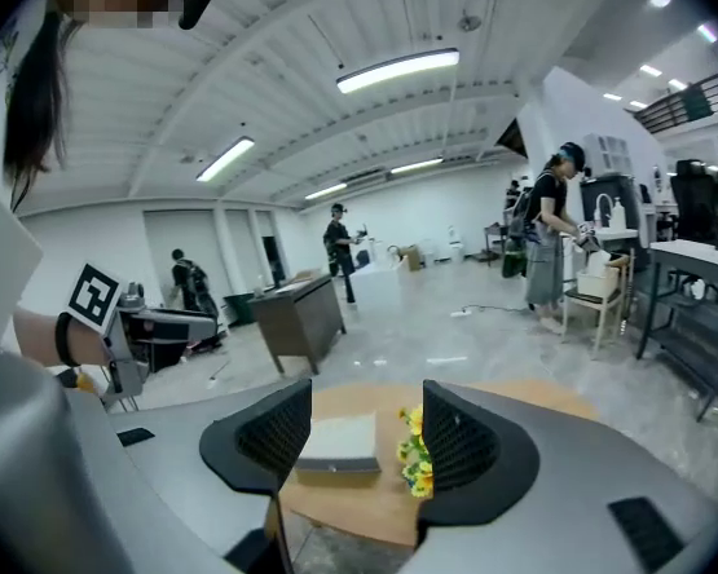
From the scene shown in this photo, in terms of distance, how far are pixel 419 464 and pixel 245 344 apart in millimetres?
3048

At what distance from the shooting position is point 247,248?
449.3 cm

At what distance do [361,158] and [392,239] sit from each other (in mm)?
2403

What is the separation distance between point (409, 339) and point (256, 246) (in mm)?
4546

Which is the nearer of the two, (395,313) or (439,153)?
(395,313)

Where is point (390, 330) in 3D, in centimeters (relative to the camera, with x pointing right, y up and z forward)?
(35.1, -49.0, 214.9)

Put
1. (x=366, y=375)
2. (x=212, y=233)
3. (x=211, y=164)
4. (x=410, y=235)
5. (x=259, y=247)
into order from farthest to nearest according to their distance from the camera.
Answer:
(x=410, y=235), (x=259, y=247), (x=212, y=233), (x=211, y=164), (x=366, y=375)

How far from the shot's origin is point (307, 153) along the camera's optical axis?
10.558 ft

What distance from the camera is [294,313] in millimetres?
1477

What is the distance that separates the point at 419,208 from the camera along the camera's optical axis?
16.623 ft

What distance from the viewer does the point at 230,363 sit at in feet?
6.945

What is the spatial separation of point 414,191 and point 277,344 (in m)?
5.115

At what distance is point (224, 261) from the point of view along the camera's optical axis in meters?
3.890

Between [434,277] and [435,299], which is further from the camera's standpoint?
[434,277]

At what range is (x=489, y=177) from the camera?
13.934 ft

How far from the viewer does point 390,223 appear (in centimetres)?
542.5

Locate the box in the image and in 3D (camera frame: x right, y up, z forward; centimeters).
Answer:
(340, 446), at (-4.8, -40.8, 41.3)

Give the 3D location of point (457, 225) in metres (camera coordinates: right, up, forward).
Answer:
(2.704, 1.702, 4.900)
